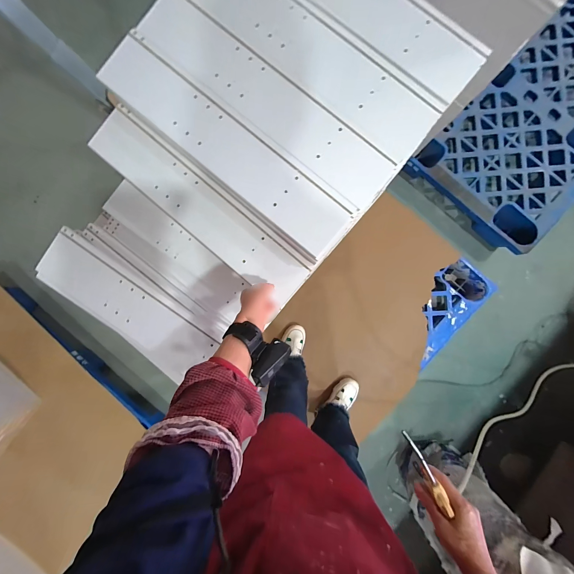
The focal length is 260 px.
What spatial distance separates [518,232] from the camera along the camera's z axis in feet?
3.475

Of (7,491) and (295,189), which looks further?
(7,491)

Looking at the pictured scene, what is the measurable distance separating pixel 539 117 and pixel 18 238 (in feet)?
7.471

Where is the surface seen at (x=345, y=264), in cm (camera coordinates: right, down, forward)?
(24.3, -9.3, 106.2)

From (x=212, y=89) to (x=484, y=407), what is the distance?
1566 mm

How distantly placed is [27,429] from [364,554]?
1.481 m

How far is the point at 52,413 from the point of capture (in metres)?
1.181

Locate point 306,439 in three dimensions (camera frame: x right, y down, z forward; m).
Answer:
(0.039, 0.307, 0.517)

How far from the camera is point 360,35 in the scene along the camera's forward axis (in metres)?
0.471

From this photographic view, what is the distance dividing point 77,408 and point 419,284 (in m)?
1.703

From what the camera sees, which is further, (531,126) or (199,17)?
(531,126)

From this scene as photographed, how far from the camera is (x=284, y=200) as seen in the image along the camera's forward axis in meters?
0.487

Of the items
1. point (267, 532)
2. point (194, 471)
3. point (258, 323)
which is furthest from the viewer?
point (258, 323)

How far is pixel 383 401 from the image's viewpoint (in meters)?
1.059

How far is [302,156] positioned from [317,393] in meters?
0.932

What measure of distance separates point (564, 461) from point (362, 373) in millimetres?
820

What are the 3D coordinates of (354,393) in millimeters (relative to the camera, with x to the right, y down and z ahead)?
(269, 426, 1022)

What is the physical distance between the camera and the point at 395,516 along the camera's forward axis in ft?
3.804

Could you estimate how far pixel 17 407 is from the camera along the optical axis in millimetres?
1071

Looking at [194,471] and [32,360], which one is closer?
[194,471]

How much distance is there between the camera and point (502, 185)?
103.0cm

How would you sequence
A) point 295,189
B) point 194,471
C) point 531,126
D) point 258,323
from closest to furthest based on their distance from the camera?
point 194,471 < point 258,323 < point 295,189 < point 531,126

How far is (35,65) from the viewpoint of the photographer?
3.570ft
